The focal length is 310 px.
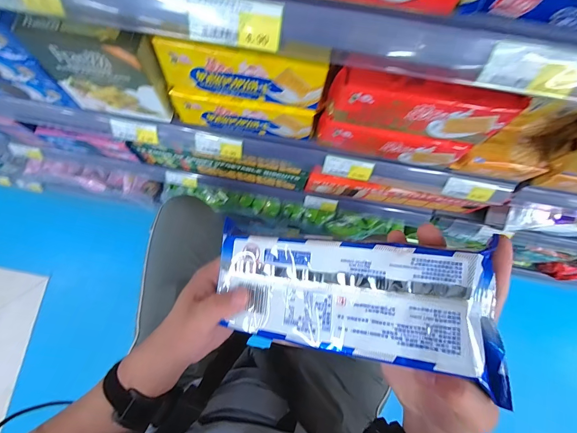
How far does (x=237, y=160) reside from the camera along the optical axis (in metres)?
0.695

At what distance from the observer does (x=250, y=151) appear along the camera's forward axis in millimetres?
641

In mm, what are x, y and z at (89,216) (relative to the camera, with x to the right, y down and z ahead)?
(-880, -2, 1306)

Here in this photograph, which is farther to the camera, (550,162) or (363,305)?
(550,162)

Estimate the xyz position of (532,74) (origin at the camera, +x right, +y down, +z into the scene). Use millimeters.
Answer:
(213, -125, 283)

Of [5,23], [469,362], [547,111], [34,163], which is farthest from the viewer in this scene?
[34,163]

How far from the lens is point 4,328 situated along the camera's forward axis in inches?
40.33

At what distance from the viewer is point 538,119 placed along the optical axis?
0.476 m

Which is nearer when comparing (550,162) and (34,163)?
(550,162)

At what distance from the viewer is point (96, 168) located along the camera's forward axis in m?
0.914

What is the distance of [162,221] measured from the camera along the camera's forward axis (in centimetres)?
60.2

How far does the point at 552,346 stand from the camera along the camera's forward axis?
53.23 inches

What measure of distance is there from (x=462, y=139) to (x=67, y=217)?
4.986 ft

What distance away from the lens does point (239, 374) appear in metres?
0.532

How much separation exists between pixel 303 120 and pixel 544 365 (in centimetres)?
157.1

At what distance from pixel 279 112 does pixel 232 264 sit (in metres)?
0.267

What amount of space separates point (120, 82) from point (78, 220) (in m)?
1.156

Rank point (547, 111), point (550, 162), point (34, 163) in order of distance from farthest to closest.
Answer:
point (34, 163)
point (550, 162)
point (547, 111)

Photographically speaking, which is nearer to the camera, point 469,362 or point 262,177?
point 469,362

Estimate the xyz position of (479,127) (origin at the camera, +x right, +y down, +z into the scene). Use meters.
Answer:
(0.252, -0.118, 0.424)

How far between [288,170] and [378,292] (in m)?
0.479

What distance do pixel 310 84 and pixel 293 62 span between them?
0.040 m

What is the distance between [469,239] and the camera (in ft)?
2.906
